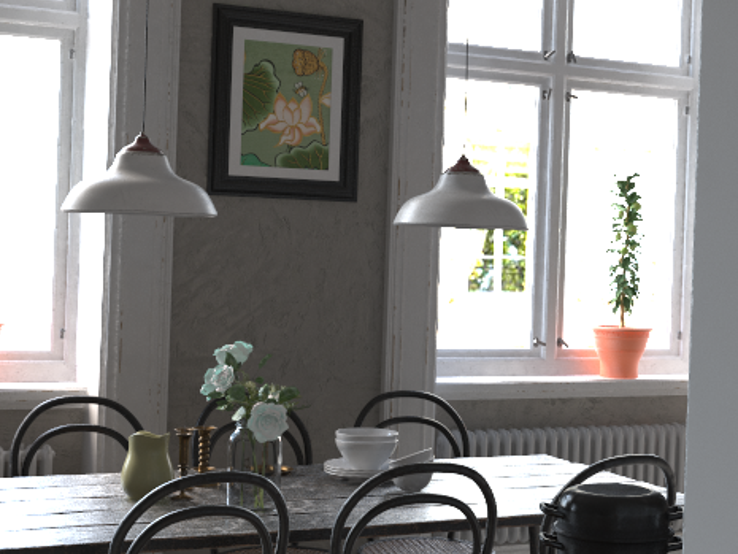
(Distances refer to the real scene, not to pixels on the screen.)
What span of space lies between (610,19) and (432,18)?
5214 millimetres

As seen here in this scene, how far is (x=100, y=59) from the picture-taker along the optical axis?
4.57m

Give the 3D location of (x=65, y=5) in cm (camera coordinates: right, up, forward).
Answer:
(-101, 91, 478)

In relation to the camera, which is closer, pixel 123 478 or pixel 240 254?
pixel 123 478

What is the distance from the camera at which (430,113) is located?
4853 mm

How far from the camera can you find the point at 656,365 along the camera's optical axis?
572cm

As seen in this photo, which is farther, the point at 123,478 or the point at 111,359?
the point at 111,359

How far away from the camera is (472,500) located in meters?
3.73

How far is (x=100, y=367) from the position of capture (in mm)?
4470

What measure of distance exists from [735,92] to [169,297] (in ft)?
10.7

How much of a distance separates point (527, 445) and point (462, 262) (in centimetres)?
422

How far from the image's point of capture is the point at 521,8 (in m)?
9.48

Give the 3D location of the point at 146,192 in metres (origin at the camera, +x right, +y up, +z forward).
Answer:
(-0.53, 0.20, 3.39)

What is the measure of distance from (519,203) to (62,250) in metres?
5.16

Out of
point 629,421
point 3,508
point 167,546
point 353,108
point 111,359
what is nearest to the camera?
point 167,546

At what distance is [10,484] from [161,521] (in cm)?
100

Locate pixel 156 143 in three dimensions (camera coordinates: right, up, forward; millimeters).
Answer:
(-666, 421, 4486)

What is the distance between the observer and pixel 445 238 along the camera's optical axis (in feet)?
30.6

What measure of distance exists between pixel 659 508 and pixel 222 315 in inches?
106

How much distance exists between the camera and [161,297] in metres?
4.51

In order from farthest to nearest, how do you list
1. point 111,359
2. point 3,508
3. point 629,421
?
point 629,421 → point 111,359 → point 3,508

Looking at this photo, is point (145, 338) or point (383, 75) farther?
point (383, 75)

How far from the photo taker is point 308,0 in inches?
185
